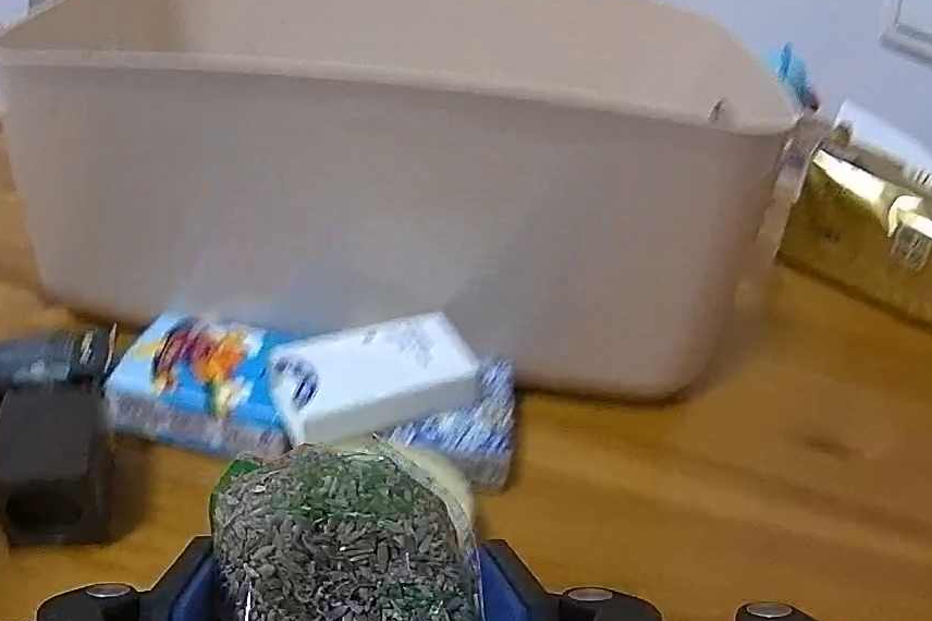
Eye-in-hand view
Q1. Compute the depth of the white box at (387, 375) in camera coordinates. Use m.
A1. Maybe 0.247 metres.

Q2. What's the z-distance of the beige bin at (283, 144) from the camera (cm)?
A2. About 24.0 centimetres from the camera.

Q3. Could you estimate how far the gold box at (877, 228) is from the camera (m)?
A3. Looks like 0.344 metres.

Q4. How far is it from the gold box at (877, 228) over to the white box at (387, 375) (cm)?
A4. Around 28.1 centimetres.

